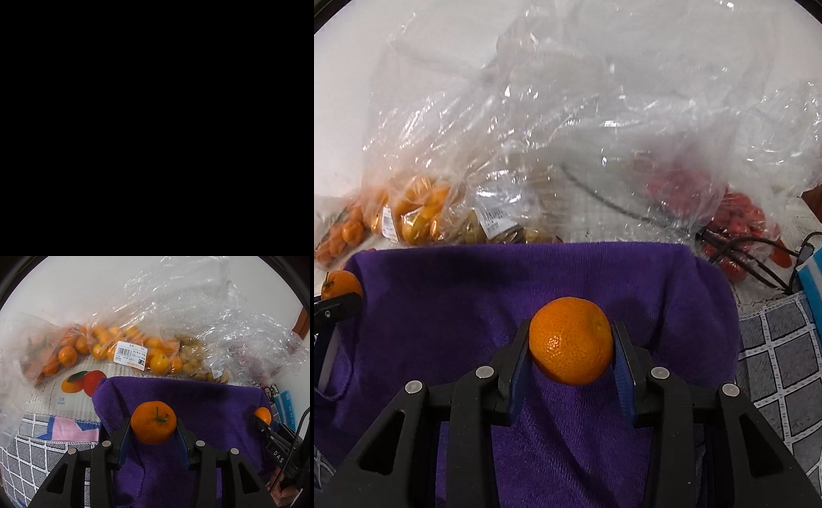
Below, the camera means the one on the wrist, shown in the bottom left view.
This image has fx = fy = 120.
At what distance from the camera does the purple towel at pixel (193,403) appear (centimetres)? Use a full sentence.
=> The depth of the purple towel at pixel (193,403) is 17.3 cm.
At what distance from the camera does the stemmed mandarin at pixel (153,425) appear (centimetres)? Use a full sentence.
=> The depth of the stemmed mandarin at pixel (153,425) is 9.5 cm.
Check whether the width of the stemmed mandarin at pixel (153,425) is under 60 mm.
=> Yes.
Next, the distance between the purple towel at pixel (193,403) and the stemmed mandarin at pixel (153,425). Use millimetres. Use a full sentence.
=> The estimated distance from the stemmed mandarin at pixel (153,425) to the purple towel at pixel (193,403) is 100 mm.
